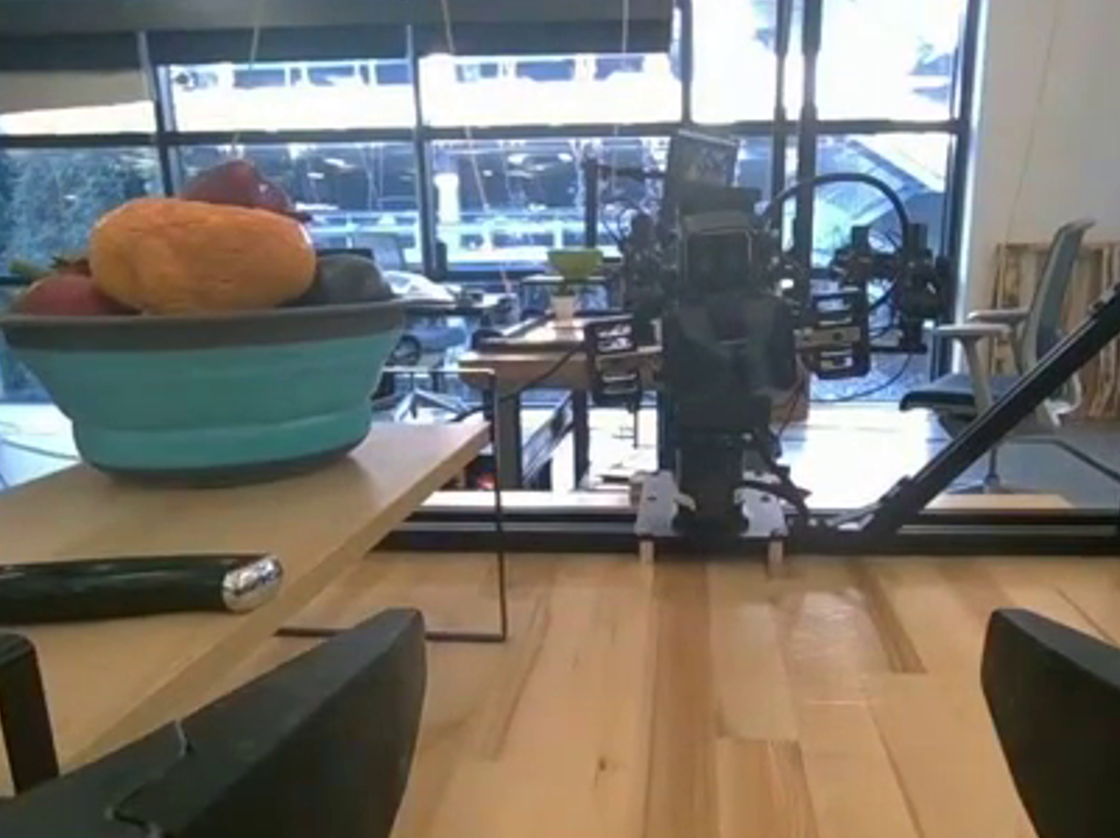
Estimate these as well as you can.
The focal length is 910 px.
* **the yellow fruit maximum length:** 91 mm
